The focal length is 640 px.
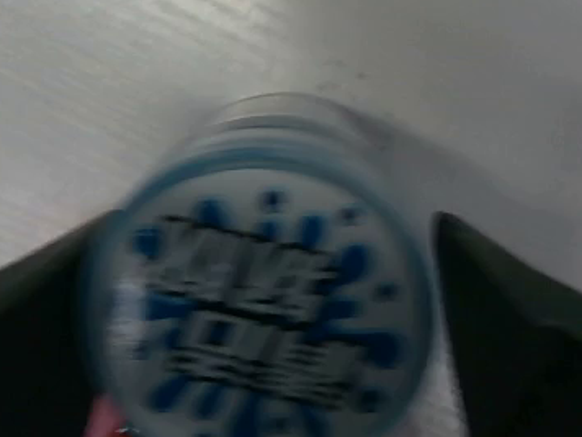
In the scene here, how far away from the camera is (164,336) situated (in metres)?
0.12

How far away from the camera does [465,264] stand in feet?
0.43

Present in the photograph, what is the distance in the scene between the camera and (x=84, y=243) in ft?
0.42

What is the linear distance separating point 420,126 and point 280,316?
8.1cm

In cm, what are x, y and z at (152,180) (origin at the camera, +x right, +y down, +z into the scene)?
(-2.3, -0.6, 10.9)

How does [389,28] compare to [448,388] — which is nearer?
[389,28]

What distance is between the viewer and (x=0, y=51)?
6.70 inches

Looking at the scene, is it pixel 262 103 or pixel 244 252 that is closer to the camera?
pixel 244 252

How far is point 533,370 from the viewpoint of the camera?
0.09 m

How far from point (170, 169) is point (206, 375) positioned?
0.04m

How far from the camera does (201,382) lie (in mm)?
117

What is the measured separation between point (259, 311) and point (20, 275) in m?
0.04

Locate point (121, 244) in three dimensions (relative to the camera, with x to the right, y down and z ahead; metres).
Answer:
(-0.029, 0.004, 0.111)

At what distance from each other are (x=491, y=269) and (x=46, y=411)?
81 millimetres

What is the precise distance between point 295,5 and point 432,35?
1.45 inches

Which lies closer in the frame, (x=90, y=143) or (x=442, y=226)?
(x=442, y=226)

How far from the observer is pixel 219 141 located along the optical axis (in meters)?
0.11

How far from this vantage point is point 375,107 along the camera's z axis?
171mm

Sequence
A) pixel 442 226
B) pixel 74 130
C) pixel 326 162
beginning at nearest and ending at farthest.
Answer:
pixel 326 162, pixel 442 226, pixel 74 130

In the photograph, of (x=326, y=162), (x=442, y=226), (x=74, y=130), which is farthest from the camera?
(x=74, y=130)

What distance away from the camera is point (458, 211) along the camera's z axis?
17.9 centimetres

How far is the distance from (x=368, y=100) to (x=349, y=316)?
76 mm

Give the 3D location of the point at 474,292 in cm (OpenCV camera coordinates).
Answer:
(3.5, 1.4, 12.4)
